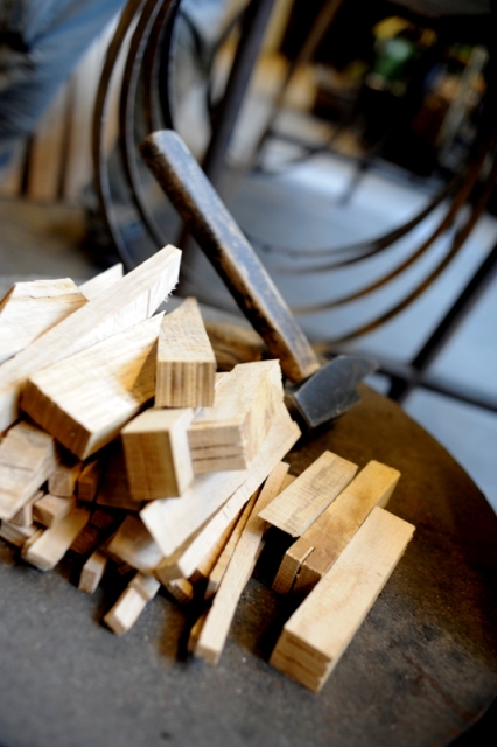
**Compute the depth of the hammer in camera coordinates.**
71.1cm.

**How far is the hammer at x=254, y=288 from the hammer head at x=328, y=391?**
10.1cm.

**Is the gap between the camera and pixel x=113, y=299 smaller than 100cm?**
Yes.

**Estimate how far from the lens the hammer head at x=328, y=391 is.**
71.5cm.

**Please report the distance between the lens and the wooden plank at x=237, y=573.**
54.3cm.

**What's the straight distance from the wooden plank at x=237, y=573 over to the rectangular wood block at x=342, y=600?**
6.5cm.

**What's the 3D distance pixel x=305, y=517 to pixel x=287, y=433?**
7.0cm.

